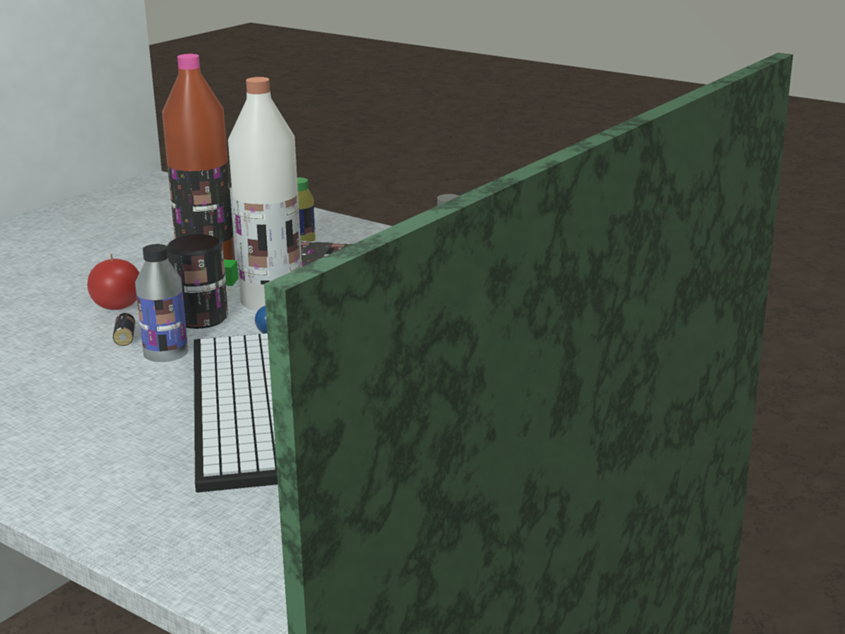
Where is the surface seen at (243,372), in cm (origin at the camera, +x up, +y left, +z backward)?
(-6.7, 21.5, -148.8)

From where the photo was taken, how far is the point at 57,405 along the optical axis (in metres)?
1.45

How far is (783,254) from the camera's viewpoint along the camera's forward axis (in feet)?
12.93

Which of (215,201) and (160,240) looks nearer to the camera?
(215,201)

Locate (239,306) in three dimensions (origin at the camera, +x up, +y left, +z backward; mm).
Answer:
(14, 255, -1715)

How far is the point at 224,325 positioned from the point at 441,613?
25.45 inches

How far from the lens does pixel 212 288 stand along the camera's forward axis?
1630mm

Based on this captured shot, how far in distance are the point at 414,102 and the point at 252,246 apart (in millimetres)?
4276

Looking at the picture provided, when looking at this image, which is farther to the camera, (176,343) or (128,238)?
(128,238)

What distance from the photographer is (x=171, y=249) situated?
1615 mm

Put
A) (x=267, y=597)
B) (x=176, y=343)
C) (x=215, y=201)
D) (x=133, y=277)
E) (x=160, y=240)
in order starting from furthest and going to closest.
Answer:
(x=160, y=240), (x=215, y=201), (x=133, y=277), (x=176, y=343), (x=267, y=597)

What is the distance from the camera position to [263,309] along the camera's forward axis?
5.283 ft

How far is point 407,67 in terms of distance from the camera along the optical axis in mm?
6541

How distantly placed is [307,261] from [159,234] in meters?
0.30

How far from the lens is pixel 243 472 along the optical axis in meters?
1.28

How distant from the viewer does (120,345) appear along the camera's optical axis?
160.0 centimetres

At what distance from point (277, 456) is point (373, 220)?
3.40 m

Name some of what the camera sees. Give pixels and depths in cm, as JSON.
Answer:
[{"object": "bottle", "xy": [263, 194], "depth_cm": 163.1}]
